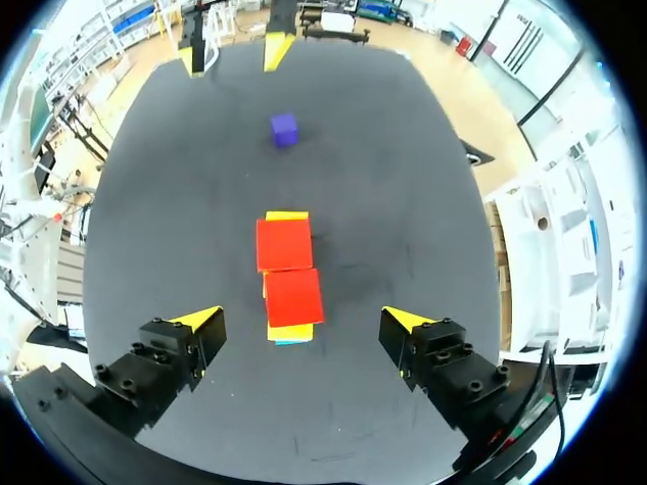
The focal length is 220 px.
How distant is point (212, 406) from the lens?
0.583 ft

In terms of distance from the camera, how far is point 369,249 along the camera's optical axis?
0.821 ft

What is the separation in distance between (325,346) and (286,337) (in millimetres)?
101

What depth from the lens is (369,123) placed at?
0.973 feet

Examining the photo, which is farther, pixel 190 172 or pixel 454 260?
pixel 454 260

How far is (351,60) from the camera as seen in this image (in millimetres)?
340

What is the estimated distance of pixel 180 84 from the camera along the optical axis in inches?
10.90

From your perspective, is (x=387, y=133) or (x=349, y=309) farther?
(x=387, y=133)

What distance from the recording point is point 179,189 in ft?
0.767

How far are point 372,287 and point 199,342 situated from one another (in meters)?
0.199

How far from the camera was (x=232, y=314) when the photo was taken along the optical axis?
0.696 ft

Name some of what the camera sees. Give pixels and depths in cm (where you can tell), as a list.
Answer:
- blue cubes (289, 342)
- red cubes (287, 270): 11.8 cm
- yellow cubes (287, 215)

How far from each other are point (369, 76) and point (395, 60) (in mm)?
147

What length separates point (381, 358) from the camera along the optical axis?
0.222 m

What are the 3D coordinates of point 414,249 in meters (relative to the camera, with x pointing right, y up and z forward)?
(0.116, -0.010, 0.259)

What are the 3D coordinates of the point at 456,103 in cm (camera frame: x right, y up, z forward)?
(118.5, 118.3, 131.8)

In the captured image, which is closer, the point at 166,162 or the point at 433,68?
the point at 166,162

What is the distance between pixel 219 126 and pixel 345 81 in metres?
0.243
